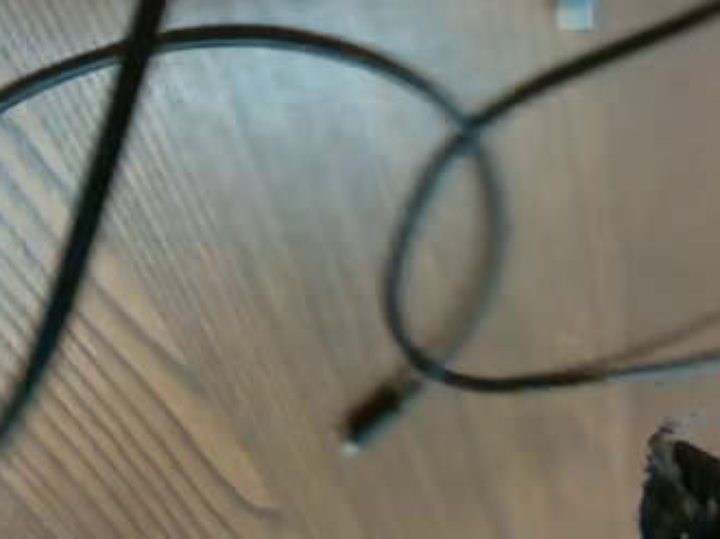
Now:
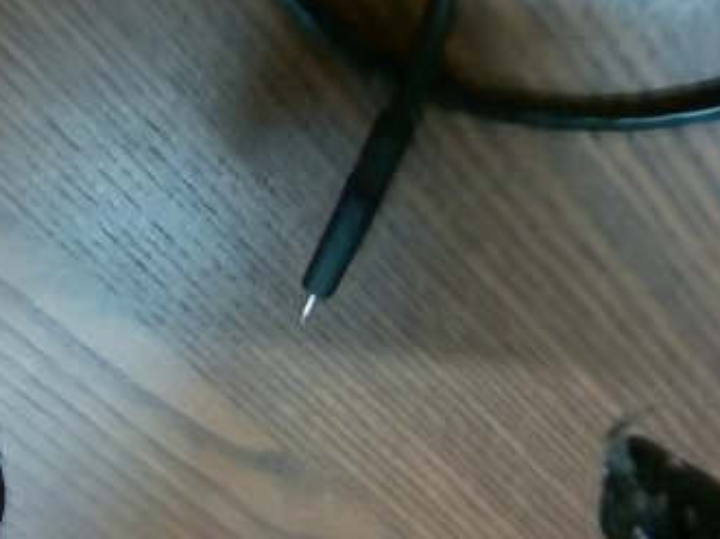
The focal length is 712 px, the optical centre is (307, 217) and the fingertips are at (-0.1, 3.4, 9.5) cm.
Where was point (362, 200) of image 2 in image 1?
[389, 410]
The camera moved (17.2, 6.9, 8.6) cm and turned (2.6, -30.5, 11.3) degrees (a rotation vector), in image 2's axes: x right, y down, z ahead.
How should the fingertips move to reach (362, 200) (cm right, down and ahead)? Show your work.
Same point in image 1: (389, 410)
Lens distortion: small
Corrected for the turn = (389, 410) rotated by (-2.6, 30.5, -11.3) degrees = (904, 432)
Parallax in x = 904 − 362 = 542 px
Pixels from centre = 904 − 307 = 597 px
Depth = (focal length × move right − pixels from centre × move ahead) ÷ parallax = (712 × 17.2 − 597 × 8.6) ÷ 542 = (12246.4 − 5134.2) ÷ 542 = 7112.2 ÷ 542 = 13.1 cm
Right of the camera = (x − centre x) × depth ÷ focal length = (362 − 307) × 13.1 ÷ 712 = 1.0 cm
Down from the camera = (y − centre y) × depth ÷ focal length = (200 − 217) × 13.1 ÷ 712 = -0.3 cm
Offset = (right, down, depth) − fingertips = (1.0, -0.3, 13.1) − (-0.1, 3.4, 9.5) = (1.1, -3.7, 3.6) cm
Would closing now pinch that exact spot? no
